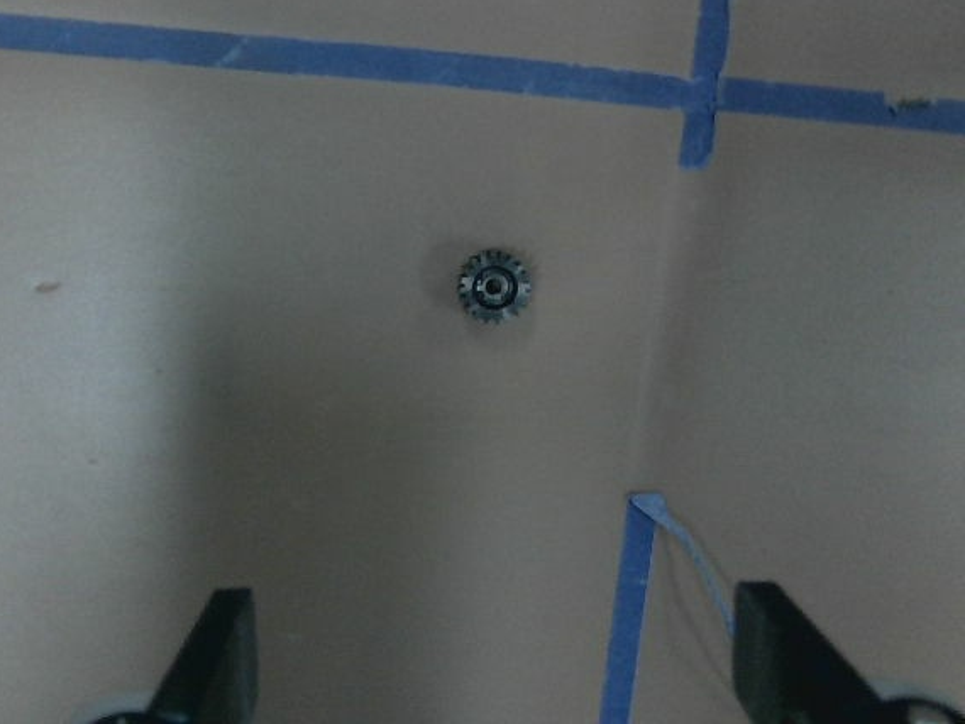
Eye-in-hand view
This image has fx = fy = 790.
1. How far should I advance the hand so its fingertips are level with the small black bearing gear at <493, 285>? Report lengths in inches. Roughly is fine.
~3 inches
